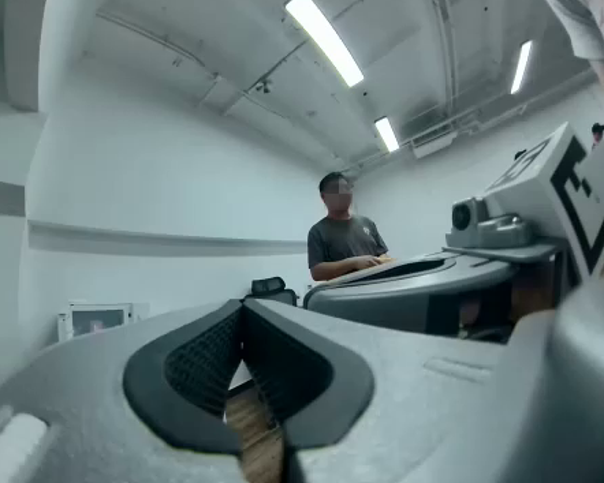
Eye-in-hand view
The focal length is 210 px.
depth at the spot at (x=304, y=182) (cm):
331
the spot at (x=413, y=157) depth estimate (cm):
427
lens-to-spot at (x=305, y=239) distance (cm):
288
the spot at (x=291, y=205) camera distance (cm):
281
